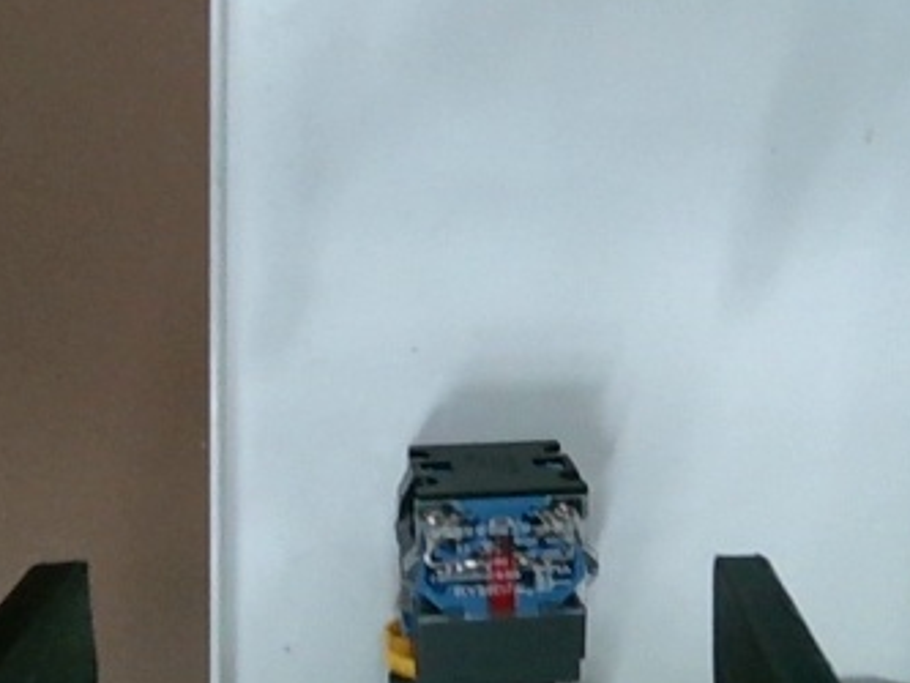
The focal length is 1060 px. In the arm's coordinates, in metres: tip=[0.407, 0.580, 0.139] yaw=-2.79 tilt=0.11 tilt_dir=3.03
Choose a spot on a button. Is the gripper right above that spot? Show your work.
Button: at (495, 588)
Where the gripper would land: (388, 435)
Offset right in the image: about 0.019 m
Offset up in the image: about -0.018 m
Image right, in the arm's axes = (cos(yaw), sin(yaw)) = (cos(-2.79), sin(-2.79)) = (-0.939, -0.344)
Image up, in the arm's axes = (-sin(yaw), cos(yaw)) = (0.344, -0.939)
Move = offset right * image right + offset up * image up = 0.019 * (-0.939, -0.344) + (-0.018) * (0.344, -0.939) = (-0.024, 0.010) m
Goal = tip + move = (0.407, 0.580) + (-0.024, 0.010) = (0.383, 0.590) m
Length of the move = sqrt((-0.024)^2 + 0.010^2) = 0.026 m
Lined up (within 0.02 m)? 0.026 >= 0.02, so no
